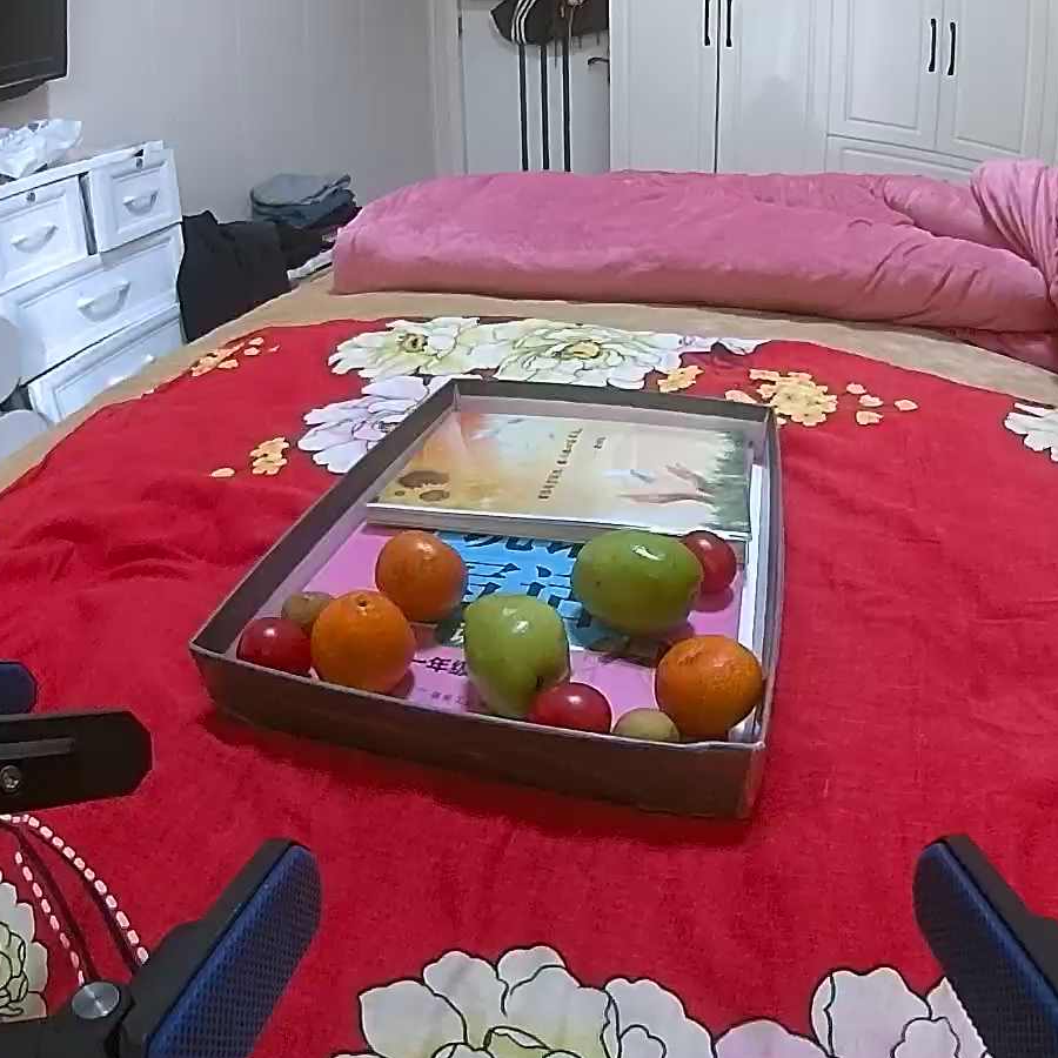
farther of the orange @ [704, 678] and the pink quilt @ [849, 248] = The pink quilt
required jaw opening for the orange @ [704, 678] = 3.7 cm
